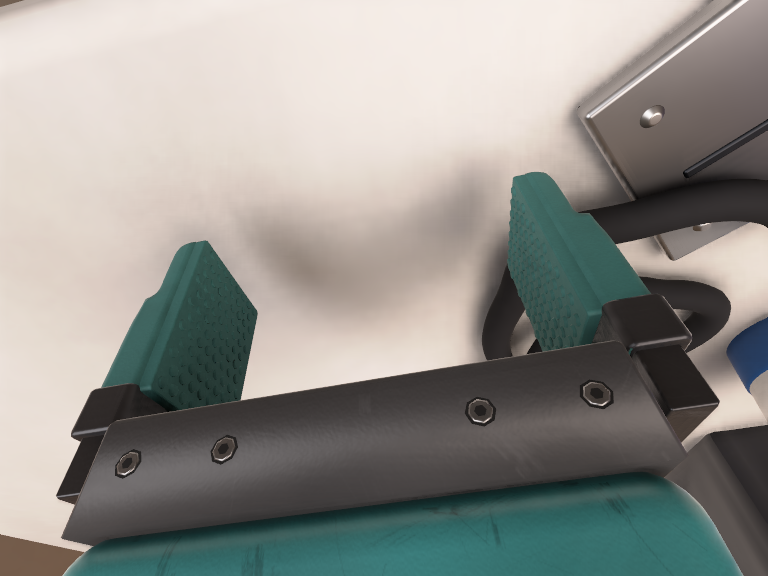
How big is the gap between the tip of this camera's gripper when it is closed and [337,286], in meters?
0.045

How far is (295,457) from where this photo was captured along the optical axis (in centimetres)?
6.2

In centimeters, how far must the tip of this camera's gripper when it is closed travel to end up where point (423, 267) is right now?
4.3

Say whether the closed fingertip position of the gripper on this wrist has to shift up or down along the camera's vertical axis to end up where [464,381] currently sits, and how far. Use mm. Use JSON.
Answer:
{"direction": "down", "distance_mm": 27}

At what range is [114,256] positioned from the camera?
0.496 feet

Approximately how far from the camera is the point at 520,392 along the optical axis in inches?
2.43

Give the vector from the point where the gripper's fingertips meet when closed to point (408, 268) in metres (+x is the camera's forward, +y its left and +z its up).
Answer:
(0.036, -0.016, -0.003)

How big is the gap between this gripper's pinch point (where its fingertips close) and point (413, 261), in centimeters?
3.8

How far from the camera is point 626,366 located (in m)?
0.061

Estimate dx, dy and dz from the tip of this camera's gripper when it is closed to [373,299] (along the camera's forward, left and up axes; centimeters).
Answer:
(4.9, -0.1, -1.7)

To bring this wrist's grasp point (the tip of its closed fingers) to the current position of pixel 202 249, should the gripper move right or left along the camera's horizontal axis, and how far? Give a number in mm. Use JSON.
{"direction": "left", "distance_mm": 50}

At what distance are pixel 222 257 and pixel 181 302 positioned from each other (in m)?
0.055

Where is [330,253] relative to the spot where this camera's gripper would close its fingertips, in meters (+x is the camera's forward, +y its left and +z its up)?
(0.027, 0.016, 0.002)

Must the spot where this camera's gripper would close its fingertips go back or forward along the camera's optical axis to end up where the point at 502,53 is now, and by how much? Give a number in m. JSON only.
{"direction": "back", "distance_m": 0.023}

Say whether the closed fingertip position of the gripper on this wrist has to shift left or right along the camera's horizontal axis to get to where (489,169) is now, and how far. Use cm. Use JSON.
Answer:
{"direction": "right", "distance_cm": 4.2}

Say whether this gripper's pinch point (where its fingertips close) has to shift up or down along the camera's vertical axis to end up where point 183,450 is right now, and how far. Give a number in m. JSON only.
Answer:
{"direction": "down", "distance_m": 0.040}

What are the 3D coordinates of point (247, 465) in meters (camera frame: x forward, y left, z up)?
(0.063, 0.022, -0.029)

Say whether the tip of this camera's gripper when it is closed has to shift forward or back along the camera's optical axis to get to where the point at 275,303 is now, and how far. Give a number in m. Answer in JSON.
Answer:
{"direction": "forward", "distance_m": 0.047}

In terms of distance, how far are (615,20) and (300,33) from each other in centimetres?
8.4

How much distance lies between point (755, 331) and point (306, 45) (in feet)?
0.878
